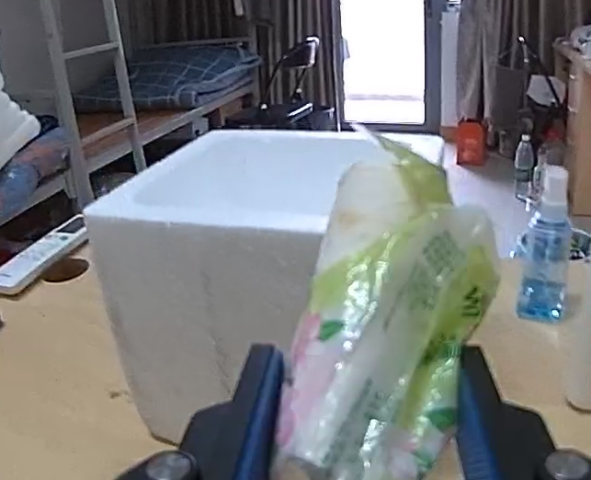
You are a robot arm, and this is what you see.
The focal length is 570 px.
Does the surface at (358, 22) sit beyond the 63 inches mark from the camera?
yes
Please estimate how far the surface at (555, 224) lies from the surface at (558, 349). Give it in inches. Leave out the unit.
3.9
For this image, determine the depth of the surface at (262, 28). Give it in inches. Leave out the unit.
142.9
